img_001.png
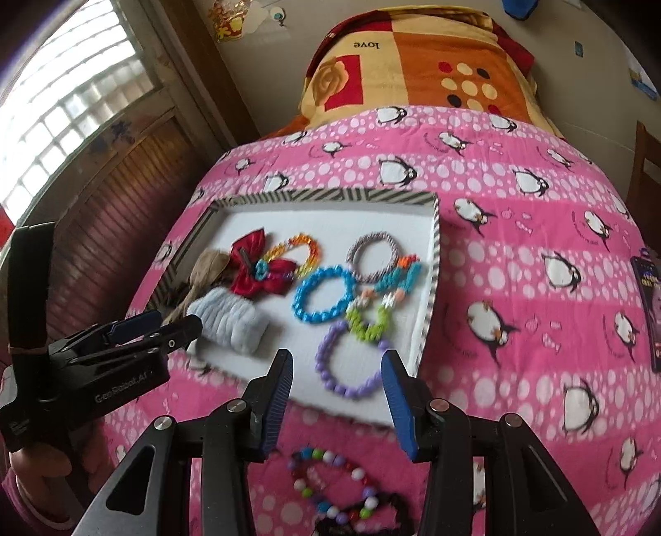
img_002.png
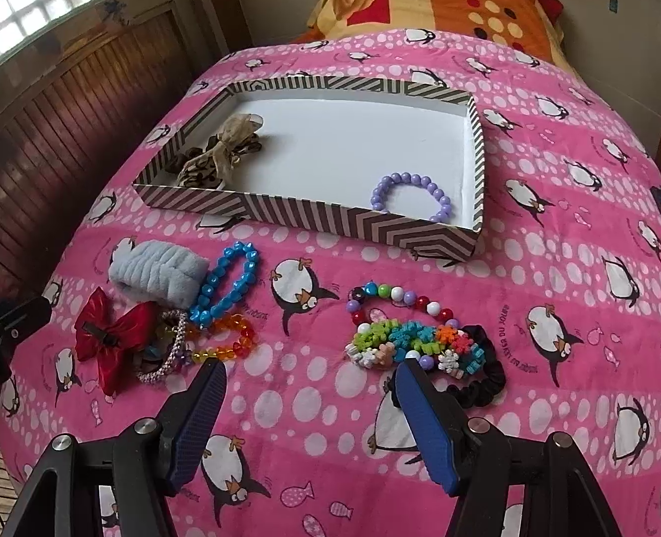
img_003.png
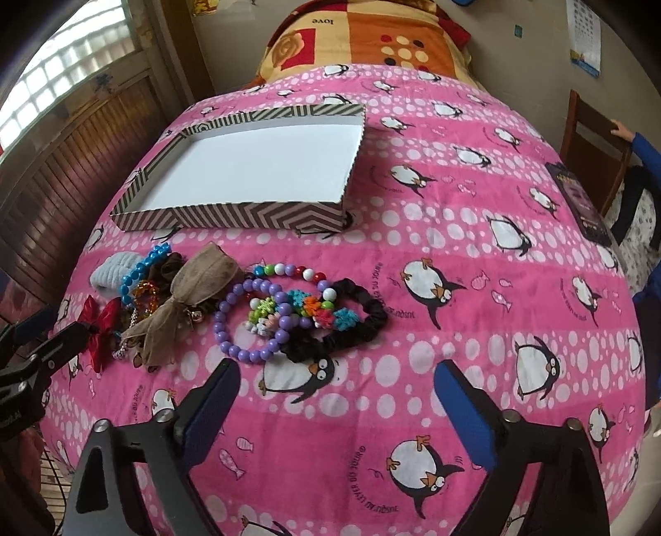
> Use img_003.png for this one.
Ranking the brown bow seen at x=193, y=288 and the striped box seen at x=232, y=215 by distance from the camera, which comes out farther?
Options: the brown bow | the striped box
the striped box
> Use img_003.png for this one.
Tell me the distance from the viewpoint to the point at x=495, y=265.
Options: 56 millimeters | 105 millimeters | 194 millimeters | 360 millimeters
194 millimeters
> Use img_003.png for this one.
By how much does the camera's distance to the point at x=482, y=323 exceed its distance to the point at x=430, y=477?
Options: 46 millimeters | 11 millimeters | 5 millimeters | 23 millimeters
46 millimeters
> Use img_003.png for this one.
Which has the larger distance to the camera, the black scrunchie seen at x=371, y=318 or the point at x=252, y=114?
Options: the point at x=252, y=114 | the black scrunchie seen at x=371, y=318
the point at x=252, y=114
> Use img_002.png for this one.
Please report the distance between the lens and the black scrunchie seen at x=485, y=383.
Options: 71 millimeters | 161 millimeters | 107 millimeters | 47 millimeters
161 millimeters
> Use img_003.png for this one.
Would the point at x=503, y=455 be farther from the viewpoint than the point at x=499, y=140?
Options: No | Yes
No
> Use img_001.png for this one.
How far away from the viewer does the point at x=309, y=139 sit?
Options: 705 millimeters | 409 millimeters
409 millimeters
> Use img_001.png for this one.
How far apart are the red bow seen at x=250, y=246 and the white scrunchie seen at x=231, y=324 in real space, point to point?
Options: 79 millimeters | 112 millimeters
112 millimeters
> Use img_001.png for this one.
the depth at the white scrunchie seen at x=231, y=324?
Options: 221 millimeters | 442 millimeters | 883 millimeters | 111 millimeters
221 millimeters
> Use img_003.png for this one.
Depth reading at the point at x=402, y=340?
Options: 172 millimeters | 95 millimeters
172 millimeters
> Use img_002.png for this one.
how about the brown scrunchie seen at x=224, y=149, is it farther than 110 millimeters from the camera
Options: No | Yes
Yes
